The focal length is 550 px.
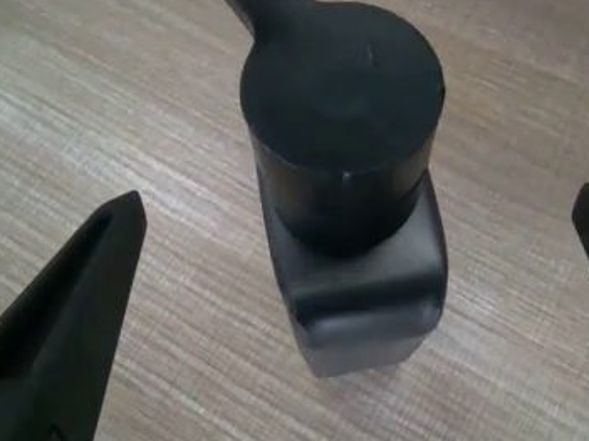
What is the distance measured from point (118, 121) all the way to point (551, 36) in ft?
0.662

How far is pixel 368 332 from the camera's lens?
0.367 feet

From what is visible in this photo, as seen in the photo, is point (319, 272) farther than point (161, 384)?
No

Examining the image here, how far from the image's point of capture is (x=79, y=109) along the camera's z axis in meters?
0.254

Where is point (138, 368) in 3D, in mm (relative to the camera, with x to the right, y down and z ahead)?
(-59, 56, 209)

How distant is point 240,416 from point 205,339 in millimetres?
32

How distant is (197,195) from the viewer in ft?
0.766

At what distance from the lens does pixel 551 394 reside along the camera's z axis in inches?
7.69

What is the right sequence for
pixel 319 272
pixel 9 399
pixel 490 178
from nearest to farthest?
pixel 9 399 < pixel 319 272 < pixel 490 178

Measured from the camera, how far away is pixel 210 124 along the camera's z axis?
0.246 m

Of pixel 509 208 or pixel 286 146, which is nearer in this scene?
pixel 286 146

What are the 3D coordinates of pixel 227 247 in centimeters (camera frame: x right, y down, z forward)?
(-2.7, 1.1, 22.4)

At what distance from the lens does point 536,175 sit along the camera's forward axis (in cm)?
22.7

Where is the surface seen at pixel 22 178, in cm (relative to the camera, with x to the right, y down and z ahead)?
(-11.8, -1.8, 24.3)

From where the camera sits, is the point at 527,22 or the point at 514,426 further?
the point at 527,22

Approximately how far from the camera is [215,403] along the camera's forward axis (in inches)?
7.97

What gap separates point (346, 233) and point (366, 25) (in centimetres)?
3.5

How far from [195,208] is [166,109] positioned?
0.051m

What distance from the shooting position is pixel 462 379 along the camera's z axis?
0.654ft

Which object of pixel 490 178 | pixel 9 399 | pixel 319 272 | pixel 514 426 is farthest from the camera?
pixel 490 178

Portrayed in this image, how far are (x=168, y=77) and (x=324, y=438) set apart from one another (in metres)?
0.171

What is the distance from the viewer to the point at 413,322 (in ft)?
0.361
